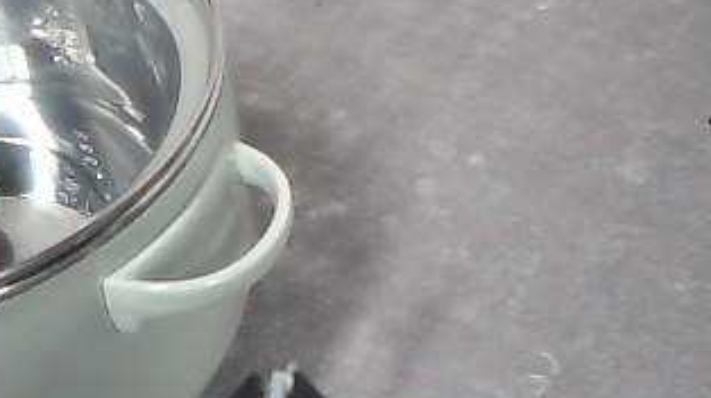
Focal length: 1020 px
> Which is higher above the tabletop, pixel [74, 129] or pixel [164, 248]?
pixel [164, 248]
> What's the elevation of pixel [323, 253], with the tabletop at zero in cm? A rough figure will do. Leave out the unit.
0
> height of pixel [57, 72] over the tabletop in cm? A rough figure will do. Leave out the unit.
8
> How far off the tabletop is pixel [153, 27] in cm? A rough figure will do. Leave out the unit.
12
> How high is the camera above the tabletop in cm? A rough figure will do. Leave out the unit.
35
